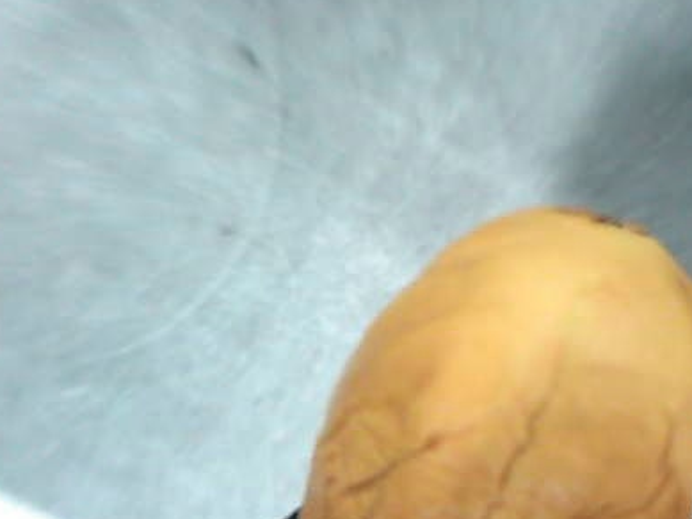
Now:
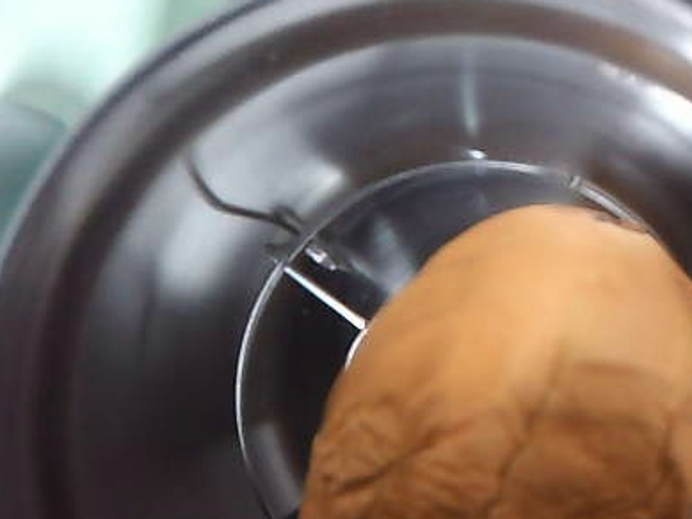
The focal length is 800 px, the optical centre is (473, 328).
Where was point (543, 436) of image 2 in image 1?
moved
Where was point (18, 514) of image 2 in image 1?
out of view
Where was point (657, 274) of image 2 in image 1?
moved
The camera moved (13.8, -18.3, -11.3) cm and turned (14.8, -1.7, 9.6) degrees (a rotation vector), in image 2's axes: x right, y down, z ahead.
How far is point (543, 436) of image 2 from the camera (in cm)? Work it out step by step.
In image 1: it moved, so can't triangulate
Estimated depth ≈ 8.6 cm
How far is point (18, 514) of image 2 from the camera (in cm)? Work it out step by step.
In image 1: out of view, so can't triangulate
Estimated depth ≈ 13.4 cm
